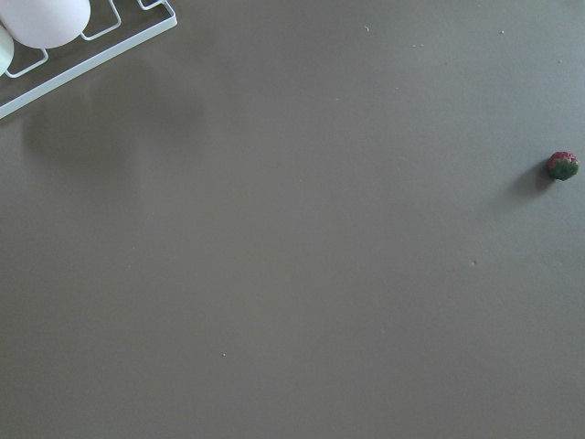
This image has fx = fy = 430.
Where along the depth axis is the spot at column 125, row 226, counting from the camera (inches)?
17.0

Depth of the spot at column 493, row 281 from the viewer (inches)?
18.1

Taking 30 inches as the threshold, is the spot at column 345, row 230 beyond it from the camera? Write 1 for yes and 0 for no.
0

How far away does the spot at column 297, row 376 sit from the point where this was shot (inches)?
16.4

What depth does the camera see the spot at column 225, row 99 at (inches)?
18.8

